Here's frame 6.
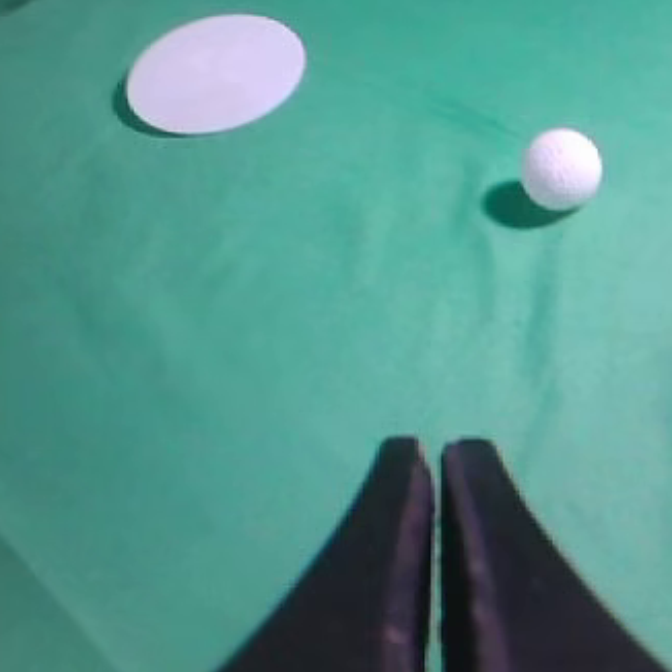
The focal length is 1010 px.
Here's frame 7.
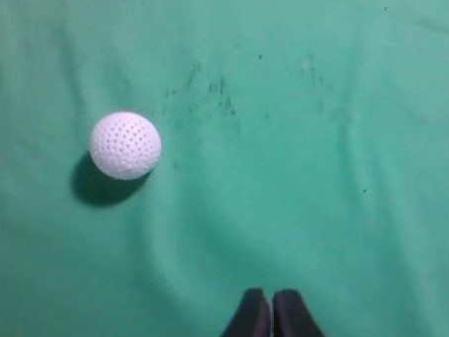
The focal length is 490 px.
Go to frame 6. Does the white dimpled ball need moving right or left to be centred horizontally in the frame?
Left

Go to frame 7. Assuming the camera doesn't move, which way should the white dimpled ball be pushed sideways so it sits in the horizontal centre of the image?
Right

